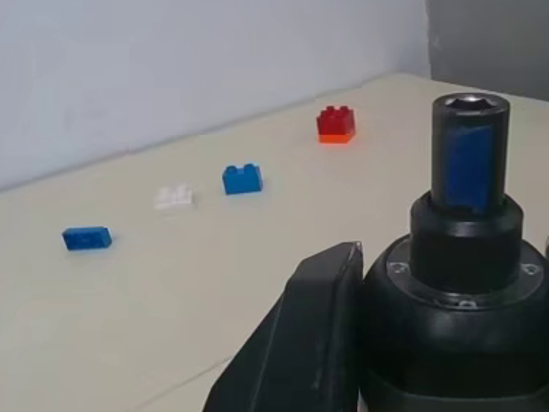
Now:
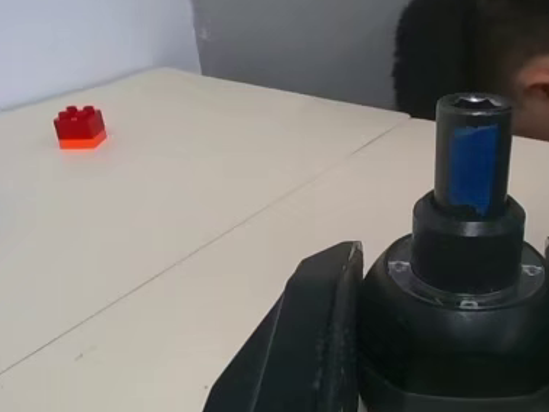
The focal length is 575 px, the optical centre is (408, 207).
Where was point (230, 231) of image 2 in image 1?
hidden
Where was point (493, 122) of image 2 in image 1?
on the gripper
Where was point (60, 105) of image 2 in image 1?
[321, 105]
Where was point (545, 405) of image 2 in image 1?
on the gripper
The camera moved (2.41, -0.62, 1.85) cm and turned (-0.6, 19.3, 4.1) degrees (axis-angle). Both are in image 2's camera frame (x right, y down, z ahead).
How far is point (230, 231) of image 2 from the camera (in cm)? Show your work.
Match in image 1: hidden, so can't triangulate
Depth by eye ≈ 36.7 cm
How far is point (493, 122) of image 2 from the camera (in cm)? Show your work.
Match in image 1: it moves with the camera, so can't triangulate
Depth by eye ≈ 7.4 cm
